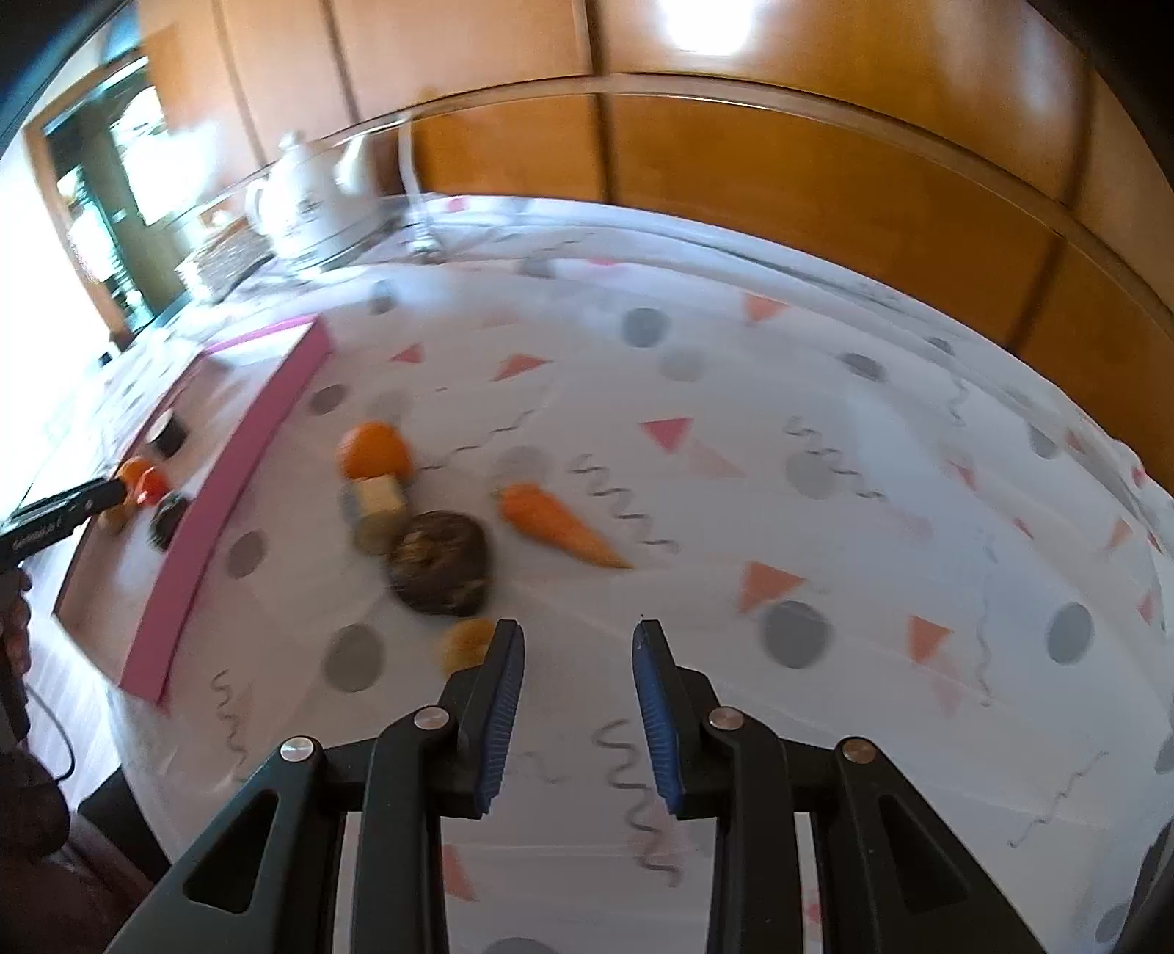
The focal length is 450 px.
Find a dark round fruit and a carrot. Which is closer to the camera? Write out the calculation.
Dark round fruit: pixel (438, 568), depth ≈ 17.0 cm
Carrot: pixel (527, 508), depth ≈ 19.4 cm
Compare the depths: 17.0 < 19.4
Closer to the camera: dark round fruit
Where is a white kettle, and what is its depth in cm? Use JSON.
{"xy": [315, 203], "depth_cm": 35.3}
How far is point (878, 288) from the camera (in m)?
0.26
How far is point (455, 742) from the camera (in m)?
0.07
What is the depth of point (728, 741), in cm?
6.9
